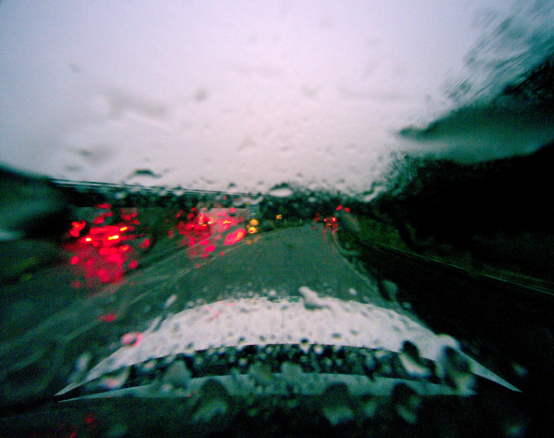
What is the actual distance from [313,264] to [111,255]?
11.8 metres

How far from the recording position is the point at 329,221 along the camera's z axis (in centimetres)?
2711

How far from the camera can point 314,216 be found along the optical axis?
5267 centimetres

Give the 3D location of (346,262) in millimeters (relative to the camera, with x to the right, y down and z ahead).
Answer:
(2315, 1554, 7317)

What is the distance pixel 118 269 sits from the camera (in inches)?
272

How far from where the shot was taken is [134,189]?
33.3 meters

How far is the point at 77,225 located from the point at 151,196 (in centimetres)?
2520

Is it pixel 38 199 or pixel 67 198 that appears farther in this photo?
pixel 67 198

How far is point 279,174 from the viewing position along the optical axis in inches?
1020

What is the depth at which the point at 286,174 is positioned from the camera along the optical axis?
84.9ft

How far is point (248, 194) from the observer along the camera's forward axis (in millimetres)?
41314

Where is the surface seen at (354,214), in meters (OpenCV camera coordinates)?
(6.94, -0.27, 19.47)

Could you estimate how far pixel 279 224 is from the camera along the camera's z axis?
26323 mm

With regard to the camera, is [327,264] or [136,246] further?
[136,246]

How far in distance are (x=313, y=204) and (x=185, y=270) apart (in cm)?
4846

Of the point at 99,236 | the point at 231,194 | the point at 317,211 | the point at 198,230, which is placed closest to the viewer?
the point at 99,236

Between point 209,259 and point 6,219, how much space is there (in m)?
44.6

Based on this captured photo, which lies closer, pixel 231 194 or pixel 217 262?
pixel 217 262

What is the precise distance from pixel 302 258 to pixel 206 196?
36.7 m

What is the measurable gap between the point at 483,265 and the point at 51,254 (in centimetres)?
1994

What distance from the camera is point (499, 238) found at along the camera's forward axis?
12.3 m

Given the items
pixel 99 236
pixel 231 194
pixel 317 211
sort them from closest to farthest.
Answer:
1. pixel 99 236
2. pixel 231 194
3. pixel 317 211

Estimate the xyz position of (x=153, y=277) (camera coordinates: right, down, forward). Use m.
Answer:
(-3.50, 1.61, 5.71)
